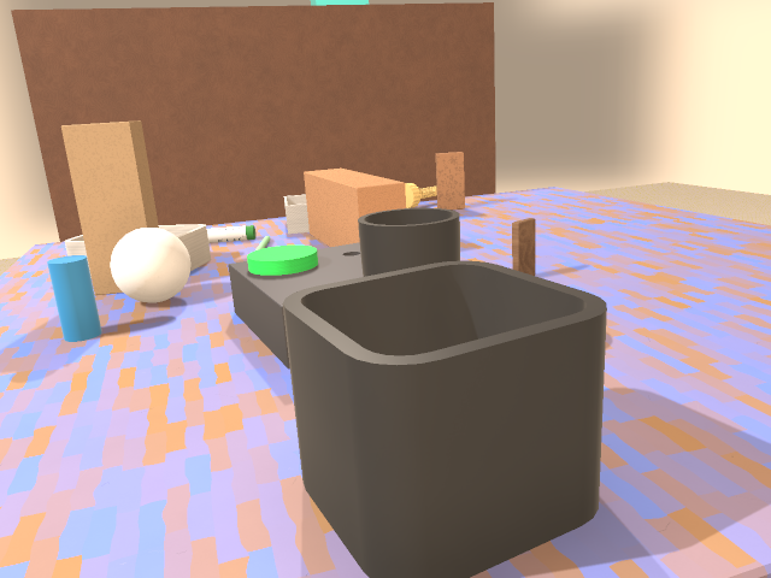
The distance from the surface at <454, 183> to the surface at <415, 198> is 6.8cm.
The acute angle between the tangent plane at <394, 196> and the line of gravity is 0°.
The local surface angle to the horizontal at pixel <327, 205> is 90°.
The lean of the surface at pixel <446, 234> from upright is 0°.
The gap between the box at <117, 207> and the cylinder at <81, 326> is 10.5cm.
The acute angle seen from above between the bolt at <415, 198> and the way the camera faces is 51°.
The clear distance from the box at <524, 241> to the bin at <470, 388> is 25.0cm.
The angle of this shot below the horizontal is 16°.
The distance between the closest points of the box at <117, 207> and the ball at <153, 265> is 0.6cm.
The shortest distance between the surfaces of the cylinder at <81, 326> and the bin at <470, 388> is 26.9cm.
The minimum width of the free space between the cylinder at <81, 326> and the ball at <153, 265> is 4.1cm.
